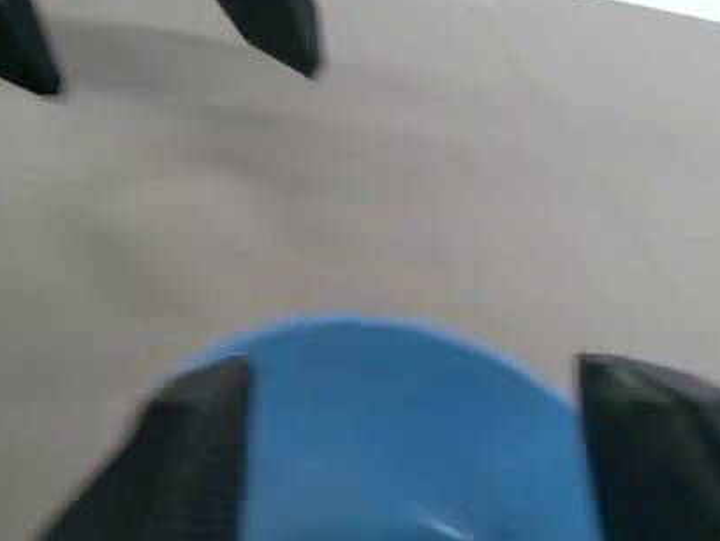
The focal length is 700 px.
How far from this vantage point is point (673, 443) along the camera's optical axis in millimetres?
73

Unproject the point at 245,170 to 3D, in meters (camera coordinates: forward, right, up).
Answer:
(0.317, -0.052, 0.045)

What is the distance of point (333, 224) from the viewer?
1.028ft

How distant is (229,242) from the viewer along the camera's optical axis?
0.938 ft

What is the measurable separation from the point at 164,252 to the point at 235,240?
0.098 ft

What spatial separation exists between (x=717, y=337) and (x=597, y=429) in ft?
0.988

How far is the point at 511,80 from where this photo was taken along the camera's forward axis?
487mm

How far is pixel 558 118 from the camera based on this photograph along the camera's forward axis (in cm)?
46.9

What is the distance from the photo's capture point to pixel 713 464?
0.068m

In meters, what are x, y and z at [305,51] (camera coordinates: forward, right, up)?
(0.199, -0.015, 0.062)

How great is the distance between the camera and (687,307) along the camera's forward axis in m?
0.364

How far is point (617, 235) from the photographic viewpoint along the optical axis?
1.284ft

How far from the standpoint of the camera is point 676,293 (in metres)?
0.371

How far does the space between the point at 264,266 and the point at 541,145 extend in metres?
0.227

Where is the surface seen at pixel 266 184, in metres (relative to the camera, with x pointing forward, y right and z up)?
(0.316, -0.042, 0.039)
